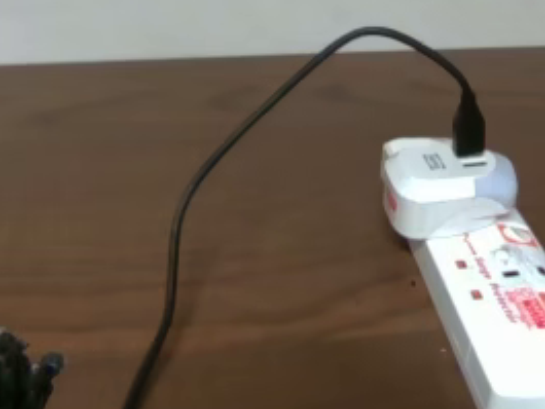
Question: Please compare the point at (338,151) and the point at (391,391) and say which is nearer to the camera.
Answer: The point at (391,391)

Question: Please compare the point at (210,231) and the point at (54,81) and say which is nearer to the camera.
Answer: The point at (210,231)

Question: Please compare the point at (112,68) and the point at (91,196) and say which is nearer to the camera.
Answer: The point at (91,196)

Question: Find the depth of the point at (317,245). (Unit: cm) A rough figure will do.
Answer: 39 centimetres

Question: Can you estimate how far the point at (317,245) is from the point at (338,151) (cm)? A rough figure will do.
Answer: 11 centimetres

